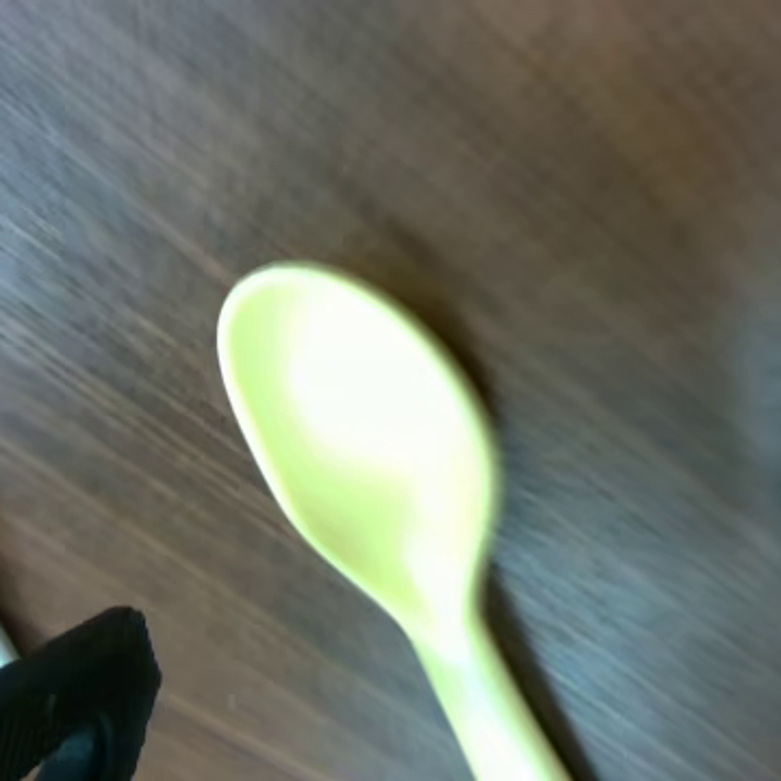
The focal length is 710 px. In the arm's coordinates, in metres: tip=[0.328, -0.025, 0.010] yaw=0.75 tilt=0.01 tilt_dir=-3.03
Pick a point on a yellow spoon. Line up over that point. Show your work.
Yellow spoon: pixel (354, 400)
Going straight down, the gripper lands at: (475, 571)
Offset right in the image ≈ -0.017 m
Offset up in the image ≈ 0.029 m
Image right, in the arm's axes = (cos(yaw), sin(yaw)) = (cos(0.75), sin(0.75)) = (0.732, 0.682)
Image up, in the arm's axes = (-sin(yaw), cos(yaw)) = (-0.682, 0.732)
Move = offset right · image right + offset up · image up = -0.017 · (0.732, 0.682) + 0.029 · (-0.682, 0.732) = (-0.032, 0.010) m
Target = tip + move = (0.328, -0.025) + (-0.032, 0.010) = (0.296, -0.015) m
Length of the move = √((-0.032)² + 0.010²) = 0.034 m
Lined up before moving (within 0.02 m)? 0.034 ≥ 0.02, so no
